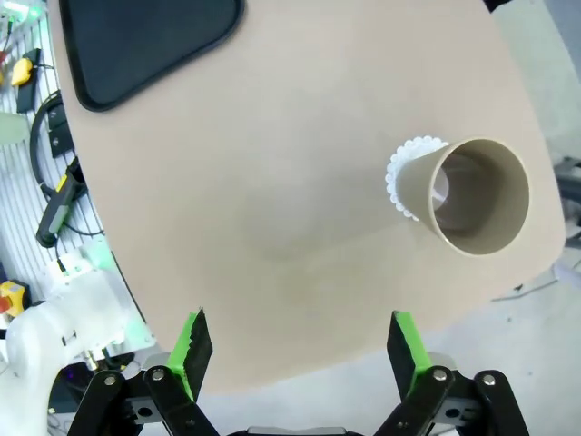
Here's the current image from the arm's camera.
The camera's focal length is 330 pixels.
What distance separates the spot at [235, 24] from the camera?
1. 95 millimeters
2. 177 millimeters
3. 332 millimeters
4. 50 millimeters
3
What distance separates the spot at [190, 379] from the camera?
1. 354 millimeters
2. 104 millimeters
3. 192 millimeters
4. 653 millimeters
2
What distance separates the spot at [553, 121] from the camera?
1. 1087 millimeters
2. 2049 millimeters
1
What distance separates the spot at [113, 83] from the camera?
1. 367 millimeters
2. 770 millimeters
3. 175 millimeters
1
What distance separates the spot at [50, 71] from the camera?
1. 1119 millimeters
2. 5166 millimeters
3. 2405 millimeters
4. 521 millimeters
4
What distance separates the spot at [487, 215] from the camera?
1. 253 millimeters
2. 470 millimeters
1
